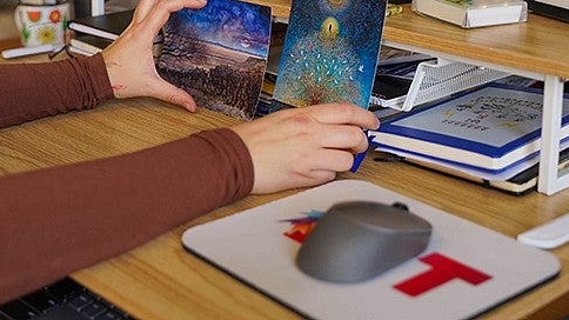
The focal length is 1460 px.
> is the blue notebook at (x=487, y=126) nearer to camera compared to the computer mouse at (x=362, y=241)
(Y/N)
N
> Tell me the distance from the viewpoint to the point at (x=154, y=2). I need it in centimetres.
161.8
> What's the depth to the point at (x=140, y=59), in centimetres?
159.3
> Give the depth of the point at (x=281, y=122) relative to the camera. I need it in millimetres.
1351
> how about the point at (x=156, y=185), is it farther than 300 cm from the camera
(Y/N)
N
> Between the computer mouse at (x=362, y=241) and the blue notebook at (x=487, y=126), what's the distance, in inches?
11.7
